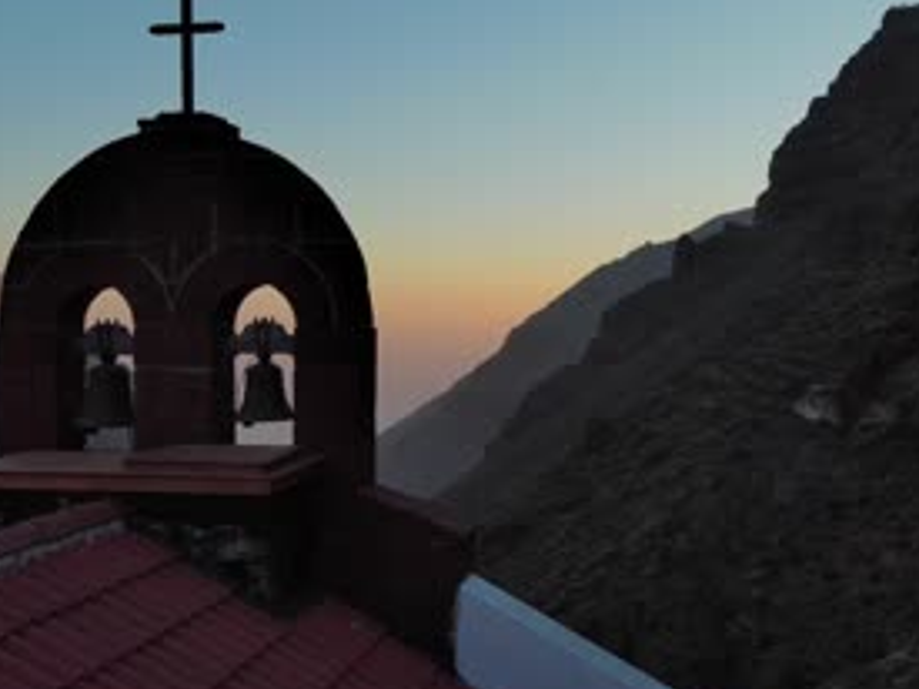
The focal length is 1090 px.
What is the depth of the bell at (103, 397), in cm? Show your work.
Edge pixels: (106, 363), (106, 428)
Actual span ≈ 32.5 cm
Span in the image = 428 - 363 = 65 px
Distance from the camera = focal length · actual span / span in the image = 1090 · 32.5 / 65 = 545.0 cm
